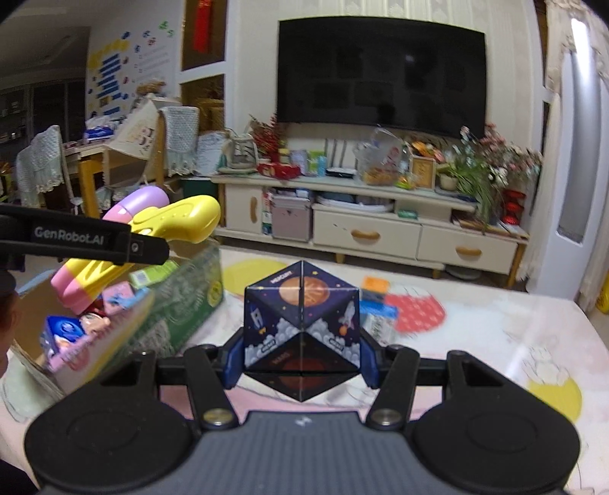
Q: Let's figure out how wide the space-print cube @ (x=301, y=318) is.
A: It measures about 1.8 inches.
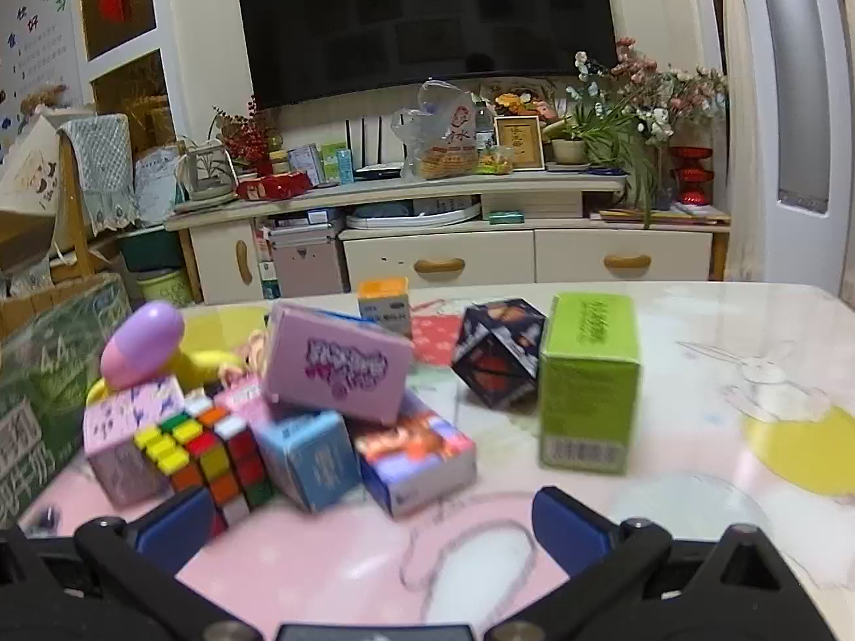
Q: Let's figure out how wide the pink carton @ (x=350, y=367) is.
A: It measures about 1.8 inches.
